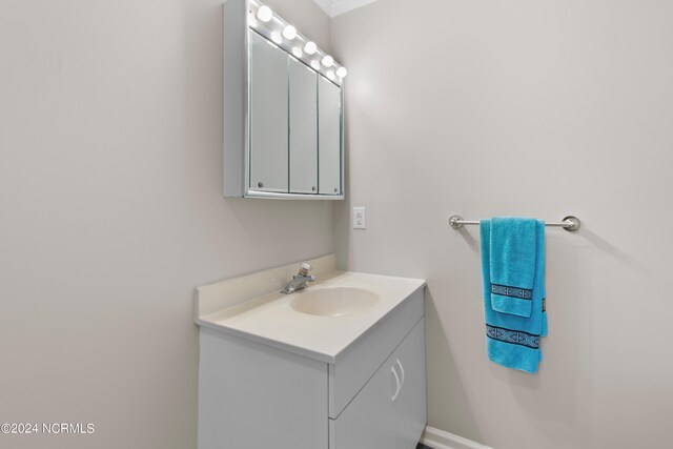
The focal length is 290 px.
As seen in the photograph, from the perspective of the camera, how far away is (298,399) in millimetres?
752

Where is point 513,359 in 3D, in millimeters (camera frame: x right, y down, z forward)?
(704, 535, 1152)

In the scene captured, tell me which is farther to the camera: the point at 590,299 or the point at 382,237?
the point at 382,237

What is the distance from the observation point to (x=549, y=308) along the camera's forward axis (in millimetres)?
1157

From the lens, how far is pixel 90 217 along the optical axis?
73 centimetres

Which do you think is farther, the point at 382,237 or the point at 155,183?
the point at 382,237

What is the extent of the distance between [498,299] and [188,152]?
49.2 inches

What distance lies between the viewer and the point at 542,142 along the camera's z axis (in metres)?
1.15

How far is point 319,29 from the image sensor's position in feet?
5.08

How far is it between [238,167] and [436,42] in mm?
1093

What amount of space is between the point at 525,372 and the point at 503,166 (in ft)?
2.81

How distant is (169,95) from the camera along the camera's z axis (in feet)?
2.94

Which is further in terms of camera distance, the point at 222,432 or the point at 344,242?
the point at 344,242

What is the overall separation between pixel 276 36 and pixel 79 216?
0.91 m

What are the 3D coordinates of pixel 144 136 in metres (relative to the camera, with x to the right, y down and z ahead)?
(-0.55, -0.25, 0.83)

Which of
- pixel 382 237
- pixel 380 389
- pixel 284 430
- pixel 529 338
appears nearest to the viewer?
pixel 284 430

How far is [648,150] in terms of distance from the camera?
1.00m

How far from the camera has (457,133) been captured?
1.31 meters

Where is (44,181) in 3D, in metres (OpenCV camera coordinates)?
(-0.66, -0.10, 0.66)

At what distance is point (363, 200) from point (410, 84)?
0.61 m

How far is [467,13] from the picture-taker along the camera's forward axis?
1279 mm

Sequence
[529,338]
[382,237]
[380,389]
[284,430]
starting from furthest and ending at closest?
1. [382,237]
2. [529,338]
3. [380,389]
4. [284,430]

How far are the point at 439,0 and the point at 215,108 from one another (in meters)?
1.14
